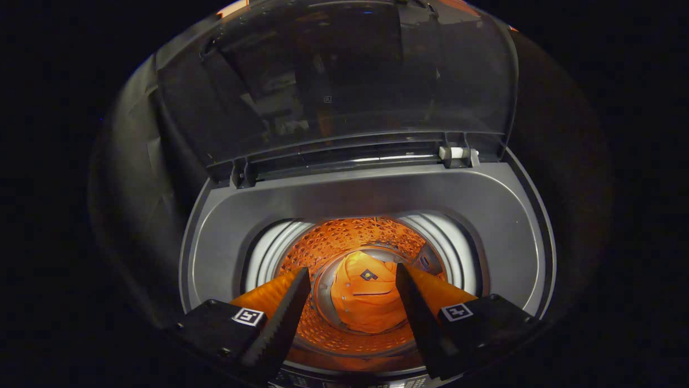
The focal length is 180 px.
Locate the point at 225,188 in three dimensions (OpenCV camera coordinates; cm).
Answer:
(-14.3, -0.7, 18.1)

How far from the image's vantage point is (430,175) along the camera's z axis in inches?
5.72

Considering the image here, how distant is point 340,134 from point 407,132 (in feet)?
0.203

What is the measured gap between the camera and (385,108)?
13.5 centimetres

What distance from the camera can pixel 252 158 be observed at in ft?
0.584

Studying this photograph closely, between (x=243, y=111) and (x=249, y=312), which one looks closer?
(x=249, y=312)

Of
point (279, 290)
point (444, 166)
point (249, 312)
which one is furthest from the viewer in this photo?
point (444, 166)

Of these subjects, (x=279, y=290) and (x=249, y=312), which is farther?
(x=279, y=290)

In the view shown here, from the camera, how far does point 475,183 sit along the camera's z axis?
0.455ft

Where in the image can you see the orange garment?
(361, 304)

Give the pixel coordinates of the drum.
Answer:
(347, 237)

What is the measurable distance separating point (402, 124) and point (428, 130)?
0.087 feet

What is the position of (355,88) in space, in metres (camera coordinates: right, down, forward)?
(0.008, -0.099, 0.122)

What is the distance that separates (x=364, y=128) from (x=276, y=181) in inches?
4.08

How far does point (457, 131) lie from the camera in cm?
13.7

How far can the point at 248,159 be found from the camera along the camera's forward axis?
0.176 metres

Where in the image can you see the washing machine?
[495,214]

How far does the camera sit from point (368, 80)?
116 mm

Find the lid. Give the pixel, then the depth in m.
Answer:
[335, 74], 0.112 m

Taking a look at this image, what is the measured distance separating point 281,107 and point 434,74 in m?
0.137

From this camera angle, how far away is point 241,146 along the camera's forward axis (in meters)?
0.168
